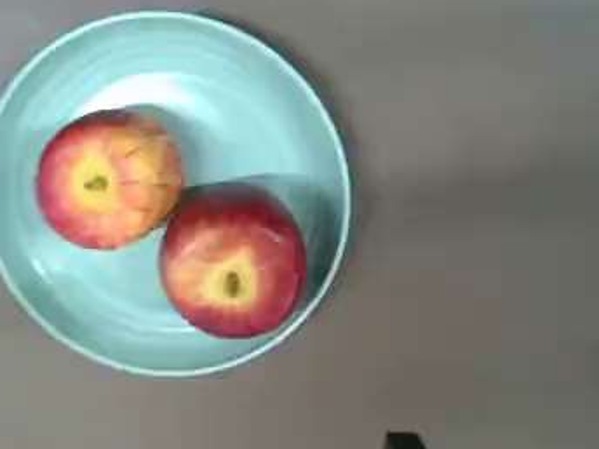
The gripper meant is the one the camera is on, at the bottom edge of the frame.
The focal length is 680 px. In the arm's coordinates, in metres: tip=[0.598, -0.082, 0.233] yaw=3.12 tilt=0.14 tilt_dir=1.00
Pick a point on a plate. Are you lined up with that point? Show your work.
Plate: at (241, 110)
Going straight down, the gripper lands at: (240, 244)
Gap right in the picture ≈ -0.003 m
Gap up in the picture ≈ 0.058 m
Picture right, in the arm's axes = (cos(yaw), sin(yaw)) = (cos(3.12), sin(3.12)) = (-1.000, 0.022)
Picture up, in the arm's axes = (-sin(yaw), cos(yaw)) = (-0.022, -1.000)
Move = gap right × picture right + gap up × picture up = -0.003 × (-1.000, 0.022) + 0.058 × (-0.022, -1.000) = (0.002, -0.058) m
Goal = tip + move = (0.598, -0.082) + (0.002, -0.058) = (0.600, -0.140) m
Distance to move = √(0.002² + (-0.058)²) = 0.058 m
Lined up (within 0.02 m)? 0.058 ≥ 0.02, so no
